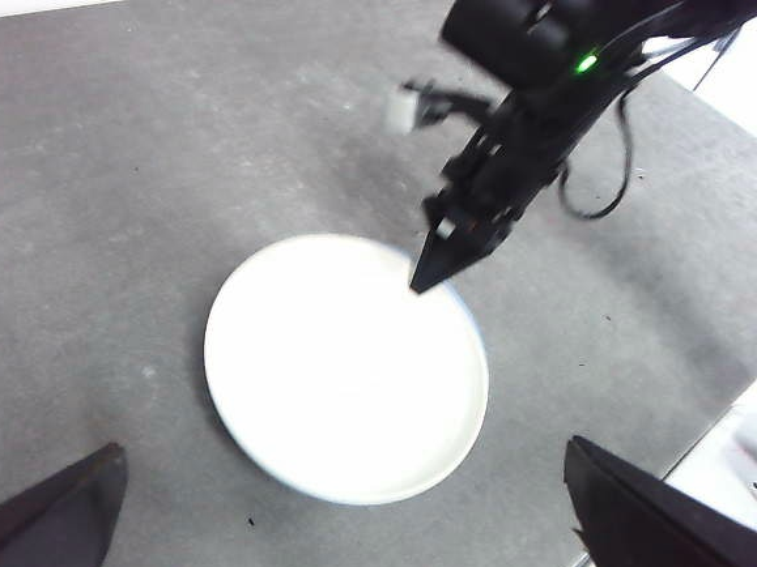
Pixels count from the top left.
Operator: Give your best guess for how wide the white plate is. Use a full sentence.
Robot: The white plate is roughly 21.0 cm across.
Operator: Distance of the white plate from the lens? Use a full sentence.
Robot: The estimated depth of the white plate from the camera is 45.4 cm.
